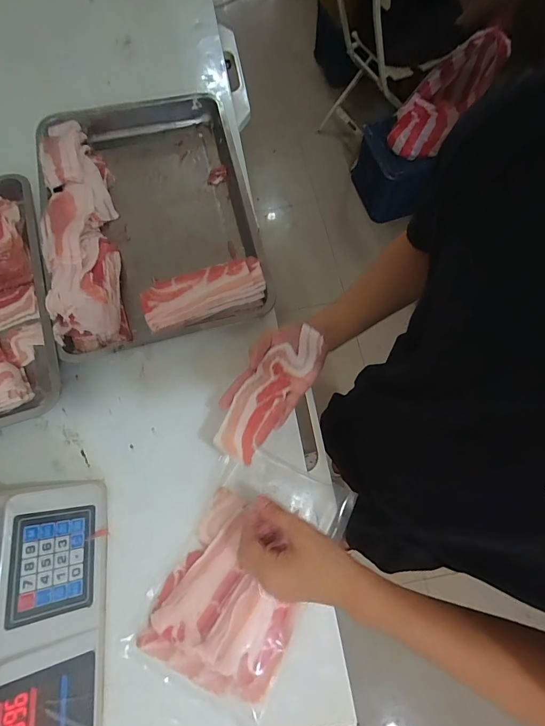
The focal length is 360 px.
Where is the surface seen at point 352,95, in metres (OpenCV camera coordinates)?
(0.370, -1.238, 1.679)

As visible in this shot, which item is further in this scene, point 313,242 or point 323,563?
point 313,242

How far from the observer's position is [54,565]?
0.447m

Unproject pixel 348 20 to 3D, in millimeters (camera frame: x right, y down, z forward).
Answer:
(289, -1310, 1385)

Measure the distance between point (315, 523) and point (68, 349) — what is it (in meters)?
0.443

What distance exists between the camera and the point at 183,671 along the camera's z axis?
446mm

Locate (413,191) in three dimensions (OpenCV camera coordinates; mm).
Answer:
(593, -725, 1533)

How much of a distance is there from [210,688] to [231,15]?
7.304 feet

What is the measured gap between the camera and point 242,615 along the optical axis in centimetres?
44.8

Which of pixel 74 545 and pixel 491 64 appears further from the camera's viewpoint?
pixel 491 64

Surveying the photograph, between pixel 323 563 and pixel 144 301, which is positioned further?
pixel 144 301

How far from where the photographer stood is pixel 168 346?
0.590m

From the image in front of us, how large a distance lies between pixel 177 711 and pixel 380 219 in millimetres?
1710

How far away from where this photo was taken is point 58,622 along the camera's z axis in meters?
0.432

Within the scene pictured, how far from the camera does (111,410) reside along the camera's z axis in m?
0.550

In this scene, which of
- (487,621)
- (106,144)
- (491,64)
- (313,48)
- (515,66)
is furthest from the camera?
(313,48)

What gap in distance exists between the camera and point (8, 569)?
0.420 meters

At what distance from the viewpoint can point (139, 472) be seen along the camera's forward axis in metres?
0.525

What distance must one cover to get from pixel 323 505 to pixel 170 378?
0.988ft

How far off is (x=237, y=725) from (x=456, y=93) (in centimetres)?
184.7

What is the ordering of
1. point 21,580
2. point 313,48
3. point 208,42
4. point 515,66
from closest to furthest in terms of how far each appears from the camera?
point 21,580 → point 208,42 → point 515,66 → point 313,48

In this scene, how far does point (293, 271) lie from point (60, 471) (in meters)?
1.602

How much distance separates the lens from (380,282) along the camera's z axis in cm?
52.1
